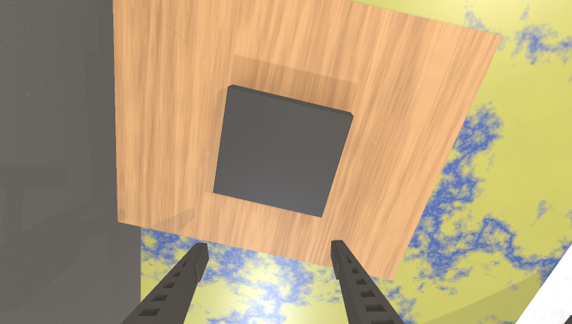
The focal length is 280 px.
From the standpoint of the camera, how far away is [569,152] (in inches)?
12.15

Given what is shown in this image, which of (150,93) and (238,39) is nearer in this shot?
(238,39)

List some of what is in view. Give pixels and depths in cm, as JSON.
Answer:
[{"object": "box", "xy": [279, 150], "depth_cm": 30.6}]

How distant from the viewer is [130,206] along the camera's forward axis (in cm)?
37.2

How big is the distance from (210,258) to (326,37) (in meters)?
0.324

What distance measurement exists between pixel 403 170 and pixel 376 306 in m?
0.253

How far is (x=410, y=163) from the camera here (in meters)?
0.324

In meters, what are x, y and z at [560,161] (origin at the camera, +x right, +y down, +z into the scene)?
(0.310, 0.000, 0.313)

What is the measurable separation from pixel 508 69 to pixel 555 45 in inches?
1.72

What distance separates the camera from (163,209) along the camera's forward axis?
0.370 meters

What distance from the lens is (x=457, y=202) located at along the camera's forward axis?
0.339 meters

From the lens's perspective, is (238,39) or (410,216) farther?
(410,216)

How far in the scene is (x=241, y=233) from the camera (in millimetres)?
376

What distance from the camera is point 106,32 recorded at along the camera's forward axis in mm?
716

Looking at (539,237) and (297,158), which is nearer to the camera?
(297,158)

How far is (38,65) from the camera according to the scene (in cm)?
55.1

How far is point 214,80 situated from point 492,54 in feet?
0.944

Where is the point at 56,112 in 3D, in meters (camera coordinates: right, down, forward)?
(-0.511, -0.110, 0.616)
